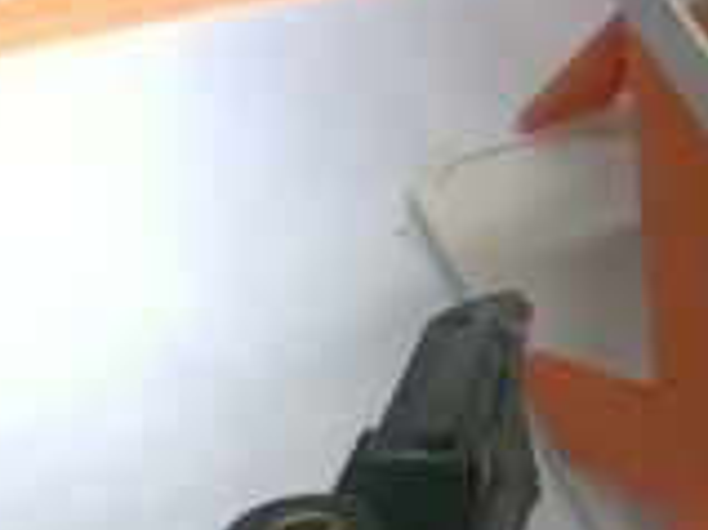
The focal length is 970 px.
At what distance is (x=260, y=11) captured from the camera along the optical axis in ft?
1.300

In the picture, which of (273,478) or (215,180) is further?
(215,180)

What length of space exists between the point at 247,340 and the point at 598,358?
4.46 inches

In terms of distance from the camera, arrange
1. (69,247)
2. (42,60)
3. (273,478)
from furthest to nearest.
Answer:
(42,60) > (69,247) > (273,478)

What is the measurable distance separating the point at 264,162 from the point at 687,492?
0.654 feet

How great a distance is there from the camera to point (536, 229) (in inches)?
13.14

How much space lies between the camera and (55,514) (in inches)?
11.53

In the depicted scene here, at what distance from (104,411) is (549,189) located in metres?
0.163

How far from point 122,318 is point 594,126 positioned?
0.581ft

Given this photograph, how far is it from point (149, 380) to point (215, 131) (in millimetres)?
98

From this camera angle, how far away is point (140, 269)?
336mm

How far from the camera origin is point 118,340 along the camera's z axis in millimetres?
322

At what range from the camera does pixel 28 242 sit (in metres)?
0.340

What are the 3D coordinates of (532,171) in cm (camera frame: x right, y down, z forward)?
(6.4, -3.4, 34.6)

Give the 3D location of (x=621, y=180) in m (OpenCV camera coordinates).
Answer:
(0.098, -0.032, 0.346)

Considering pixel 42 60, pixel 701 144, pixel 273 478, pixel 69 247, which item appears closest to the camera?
pixel 701 144

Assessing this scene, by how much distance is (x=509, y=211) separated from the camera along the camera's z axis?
1.108ft

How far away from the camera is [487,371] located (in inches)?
3.46

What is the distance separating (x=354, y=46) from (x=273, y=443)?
0.164 m

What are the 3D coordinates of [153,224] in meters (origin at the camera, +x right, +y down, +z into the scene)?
(-0.063, -0.012, 0.345)

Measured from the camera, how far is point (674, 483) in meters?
0.222

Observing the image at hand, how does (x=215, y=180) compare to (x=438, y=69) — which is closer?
(x=215, y=180)
